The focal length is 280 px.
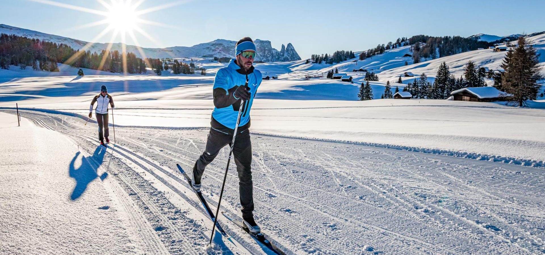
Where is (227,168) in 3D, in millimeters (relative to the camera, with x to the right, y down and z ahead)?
(-517, 468, 3260)

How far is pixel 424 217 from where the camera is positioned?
351 centimetres

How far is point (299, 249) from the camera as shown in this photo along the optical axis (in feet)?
9.66

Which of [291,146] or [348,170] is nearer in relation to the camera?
[348,170]

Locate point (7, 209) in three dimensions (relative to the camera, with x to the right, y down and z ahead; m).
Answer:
(-3.40, 1.05, 3.63)

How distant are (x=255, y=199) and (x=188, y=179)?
3.90 feet

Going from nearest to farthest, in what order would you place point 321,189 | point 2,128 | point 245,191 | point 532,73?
1. point 245,191
2. point 321,189
3. point 2,128
4. point 532,73

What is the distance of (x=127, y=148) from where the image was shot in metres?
8.34

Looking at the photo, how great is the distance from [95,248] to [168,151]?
16.3 feet

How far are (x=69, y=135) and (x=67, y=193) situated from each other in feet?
27.8

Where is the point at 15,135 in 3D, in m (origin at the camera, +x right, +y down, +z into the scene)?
(-8.92, 0.28, 9.84)

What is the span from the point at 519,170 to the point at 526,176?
359 mm

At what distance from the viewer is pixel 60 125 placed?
622 inches

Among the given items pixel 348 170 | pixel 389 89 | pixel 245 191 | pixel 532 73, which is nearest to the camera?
pixel 245 191

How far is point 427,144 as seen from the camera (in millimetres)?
7207

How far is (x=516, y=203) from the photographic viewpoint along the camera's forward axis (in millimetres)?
3775

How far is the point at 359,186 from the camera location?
15.1 feet

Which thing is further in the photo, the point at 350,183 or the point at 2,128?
the point at 2,128

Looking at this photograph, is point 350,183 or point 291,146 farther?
point 291,146

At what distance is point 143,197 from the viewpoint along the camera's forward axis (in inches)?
166

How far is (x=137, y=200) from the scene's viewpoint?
410cm

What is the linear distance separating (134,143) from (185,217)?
6447 mm

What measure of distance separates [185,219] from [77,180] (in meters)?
2.67
